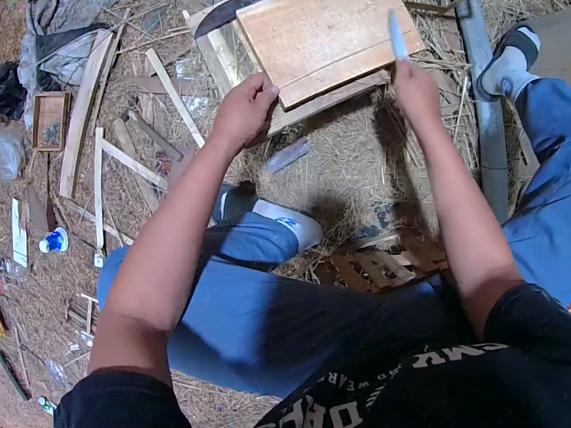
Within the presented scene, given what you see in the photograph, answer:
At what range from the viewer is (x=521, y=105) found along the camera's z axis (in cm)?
48.0

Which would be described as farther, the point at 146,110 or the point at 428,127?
the point at 146,110

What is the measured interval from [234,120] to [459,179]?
30.5cm

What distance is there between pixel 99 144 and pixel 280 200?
1.703ft

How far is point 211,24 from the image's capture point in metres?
0.465

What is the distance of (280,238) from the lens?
0.616 meters

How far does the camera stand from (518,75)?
50.9 centimetres

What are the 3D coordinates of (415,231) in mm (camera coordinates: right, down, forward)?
(349, 50, 793)

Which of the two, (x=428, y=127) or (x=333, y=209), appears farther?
(x=333, y=209)

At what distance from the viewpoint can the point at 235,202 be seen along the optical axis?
761 mm

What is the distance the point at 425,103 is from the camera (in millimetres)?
411

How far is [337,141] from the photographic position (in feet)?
2.368

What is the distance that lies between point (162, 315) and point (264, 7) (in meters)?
0.467

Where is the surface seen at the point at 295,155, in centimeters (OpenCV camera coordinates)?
(2.3, -13.5, 70.9)

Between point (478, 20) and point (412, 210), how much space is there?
1.946 feet

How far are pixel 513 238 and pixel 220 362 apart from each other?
0.459 meters

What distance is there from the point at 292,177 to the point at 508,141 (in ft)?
2.203

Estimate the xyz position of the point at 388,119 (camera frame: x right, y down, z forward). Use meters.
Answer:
(0.257, -0.240, 0.734)

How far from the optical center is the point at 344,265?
68.3 cm

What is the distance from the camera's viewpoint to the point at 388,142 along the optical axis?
0.760 metres
